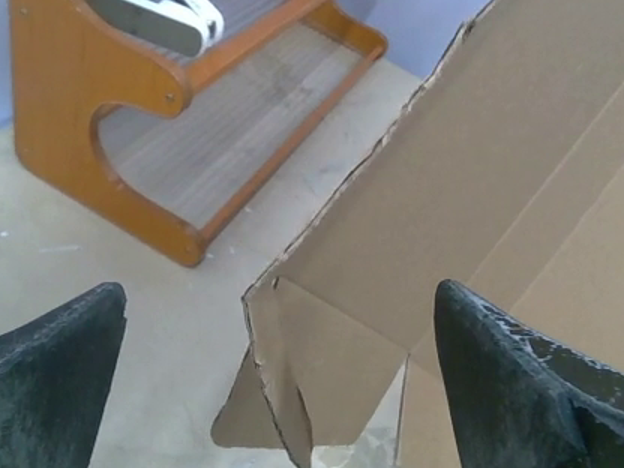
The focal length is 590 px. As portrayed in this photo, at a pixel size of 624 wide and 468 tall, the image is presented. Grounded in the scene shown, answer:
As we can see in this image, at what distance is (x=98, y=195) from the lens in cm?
48.6

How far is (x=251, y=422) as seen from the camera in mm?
198

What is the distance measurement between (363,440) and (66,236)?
11.29 inches

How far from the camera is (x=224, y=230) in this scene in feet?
1.762

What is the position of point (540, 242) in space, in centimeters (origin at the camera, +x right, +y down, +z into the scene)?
(13.8, 0.5, 35.1)

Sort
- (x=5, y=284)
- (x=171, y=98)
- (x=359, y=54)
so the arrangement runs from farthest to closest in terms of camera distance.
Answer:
(x=359, y=54)
(x=5, y=284)
(x=171, y=98)

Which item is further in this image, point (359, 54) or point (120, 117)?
point (359, 54)

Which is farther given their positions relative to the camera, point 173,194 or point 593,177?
point 173,194

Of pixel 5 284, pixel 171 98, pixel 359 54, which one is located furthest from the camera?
pixel 359 54

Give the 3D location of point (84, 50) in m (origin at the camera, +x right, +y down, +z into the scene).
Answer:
(-0.157, -0.127, 0.395)

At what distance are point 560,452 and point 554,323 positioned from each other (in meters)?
0.331

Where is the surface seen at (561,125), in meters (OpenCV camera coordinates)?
(0.129, -0.056, 0.297)

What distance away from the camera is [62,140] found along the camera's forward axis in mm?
461

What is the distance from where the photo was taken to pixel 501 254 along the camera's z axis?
1.085 feet

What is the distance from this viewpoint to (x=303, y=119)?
2.145 feet

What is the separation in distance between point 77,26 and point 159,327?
227 millimetres

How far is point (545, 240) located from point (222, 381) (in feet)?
0.816

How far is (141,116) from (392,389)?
0.366 meters

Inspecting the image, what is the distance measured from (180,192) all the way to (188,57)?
0.159 meters

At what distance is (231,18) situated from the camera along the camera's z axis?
1.594 ft

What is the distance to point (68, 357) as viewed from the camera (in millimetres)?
113

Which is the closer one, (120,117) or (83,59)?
(83,59)

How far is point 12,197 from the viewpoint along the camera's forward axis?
486 mm
